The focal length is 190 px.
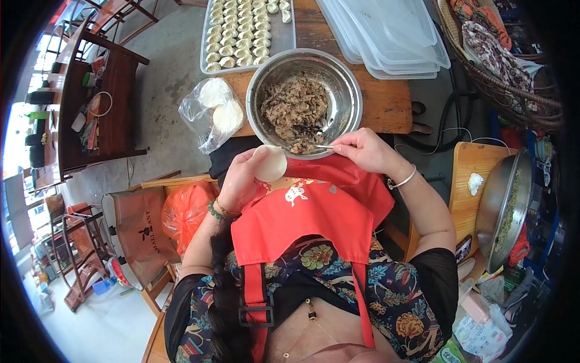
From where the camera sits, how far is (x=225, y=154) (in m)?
0.50

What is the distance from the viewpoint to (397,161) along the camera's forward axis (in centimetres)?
26.5

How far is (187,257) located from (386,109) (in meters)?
0.62

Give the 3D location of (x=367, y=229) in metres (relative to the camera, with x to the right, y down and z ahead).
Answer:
(0.122, 0.077, 0.260)

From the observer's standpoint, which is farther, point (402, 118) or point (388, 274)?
point (402, 118)

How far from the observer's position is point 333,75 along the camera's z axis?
1.275ft

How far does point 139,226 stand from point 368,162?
2.437 ft

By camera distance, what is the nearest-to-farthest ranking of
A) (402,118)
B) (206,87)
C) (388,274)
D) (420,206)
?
(388,274) < (420,206) < (206,87) < (402,118)

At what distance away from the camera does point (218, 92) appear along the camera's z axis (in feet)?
1.24

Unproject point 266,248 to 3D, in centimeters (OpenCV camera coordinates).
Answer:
(-3.0, 9.5, 23.9)

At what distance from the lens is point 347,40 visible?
328 mm

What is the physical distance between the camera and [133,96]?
0.85m

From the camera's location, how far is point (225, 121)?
39.4 centimetres

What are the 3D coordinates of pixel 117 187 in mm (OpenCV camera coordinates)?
(-1541, 82, 1140)

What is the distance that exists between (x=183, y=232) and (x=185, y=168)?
644 millimetres

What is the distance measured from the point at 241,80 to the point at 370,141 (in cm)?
36.0

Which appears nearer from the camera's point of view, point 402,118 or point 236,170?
point 236,170

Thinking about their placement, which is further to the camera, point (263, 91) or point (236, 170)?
point (263, 91)

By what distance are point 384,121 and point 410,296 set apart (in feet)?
1.42

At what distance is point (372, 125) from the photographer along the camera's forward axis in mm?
451

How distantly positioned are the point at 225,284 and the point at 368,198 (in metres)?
0.42

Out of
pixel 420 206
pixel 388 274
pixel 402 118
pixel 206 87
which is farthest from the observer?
pixel 402 118

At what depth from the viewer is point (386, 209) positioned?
1.653 feet
